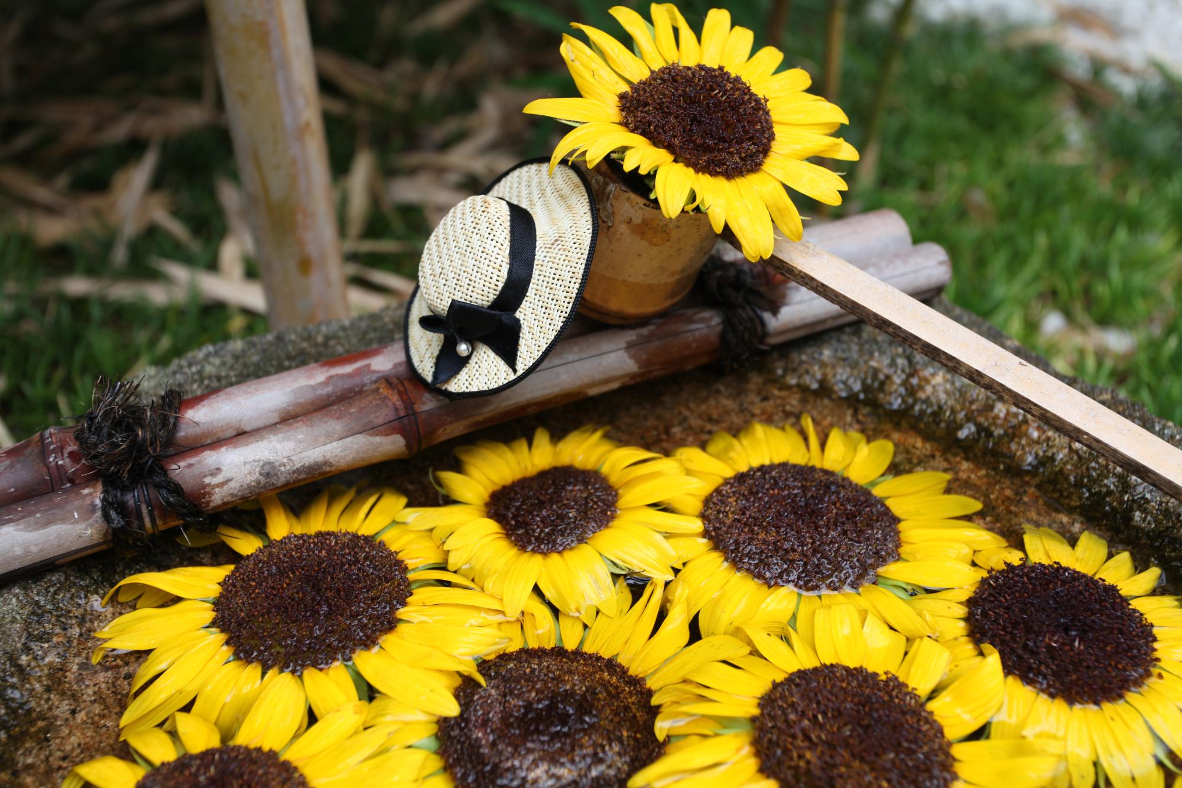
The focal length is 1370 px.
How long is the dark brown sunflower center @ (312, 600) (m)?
0.065 m

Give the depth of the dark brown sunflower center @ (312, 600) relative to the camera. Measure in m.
0.449 m

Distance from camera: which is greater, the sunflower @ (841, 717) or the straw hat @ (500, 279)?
The straw hat

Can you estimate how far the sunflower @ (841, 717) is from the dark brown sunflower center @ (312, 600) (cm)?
17.3 cm

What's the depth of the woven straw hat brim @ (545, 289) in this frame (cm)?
48.0 cm

